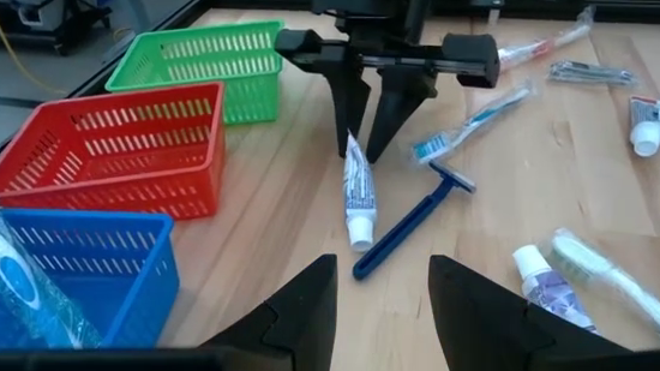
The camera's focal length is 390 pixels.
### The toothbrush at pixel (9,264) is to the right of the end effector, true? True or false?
false

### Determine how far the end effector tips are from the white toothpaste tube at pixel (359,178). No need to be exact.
183mm

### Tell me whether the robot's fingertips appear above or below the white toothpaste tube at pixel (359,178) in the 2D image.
below

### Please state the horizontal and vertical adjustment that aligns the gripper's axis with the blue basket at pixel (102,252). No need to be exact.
left 169mm and down 56mm

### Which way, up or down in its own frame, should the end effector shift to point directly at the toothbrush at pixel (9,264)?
down

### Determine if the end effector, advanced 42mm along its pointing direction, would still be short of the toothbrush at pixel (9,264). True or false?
true

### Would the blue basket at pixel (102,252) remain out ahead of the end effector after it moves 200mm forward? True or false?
false

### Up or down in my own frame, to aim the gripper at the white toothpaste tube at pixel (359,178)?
down

